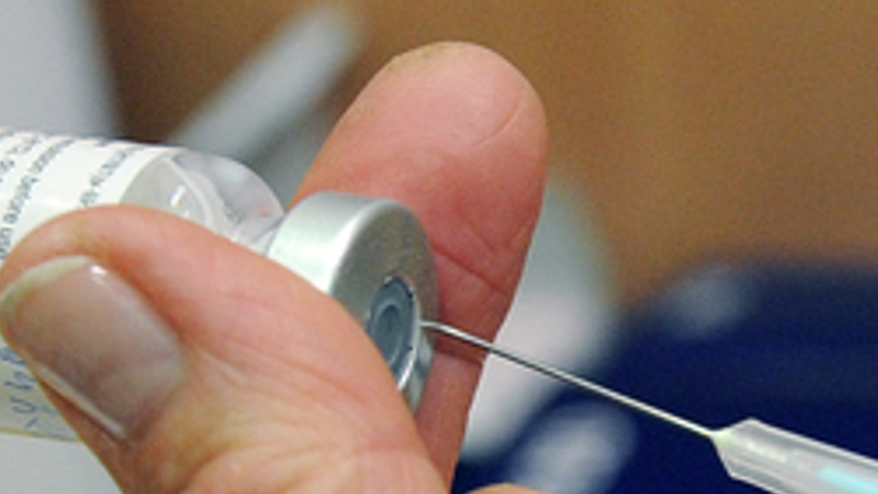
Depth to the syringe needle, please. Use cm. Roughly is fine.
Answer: About 22 cm.
